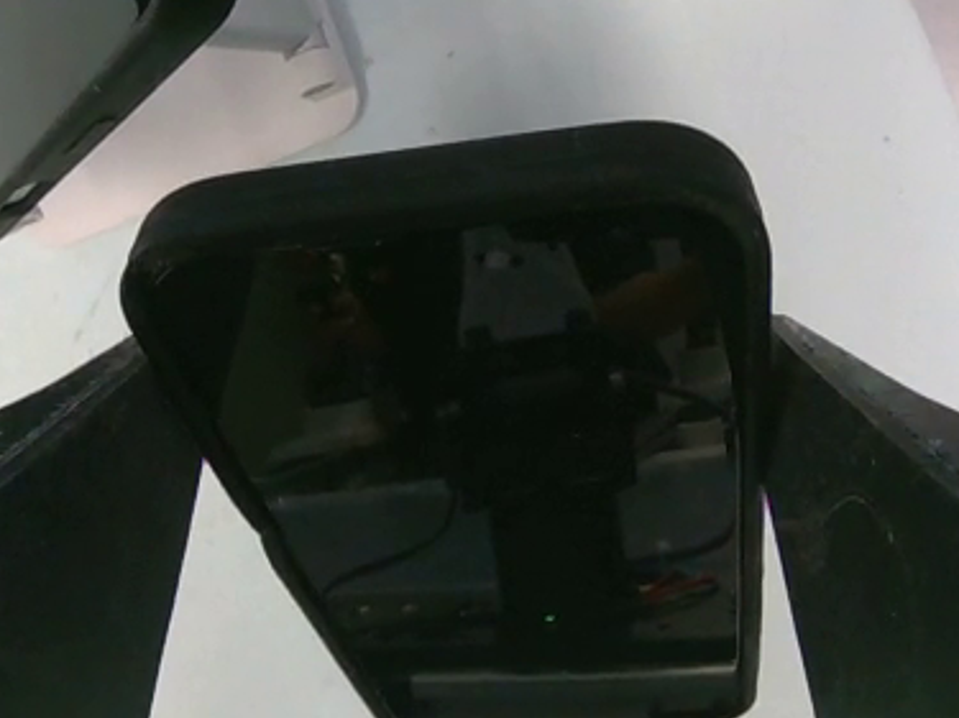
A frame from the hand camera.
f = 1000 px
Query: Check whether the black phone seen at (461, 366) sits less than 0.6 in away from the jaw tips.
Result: No
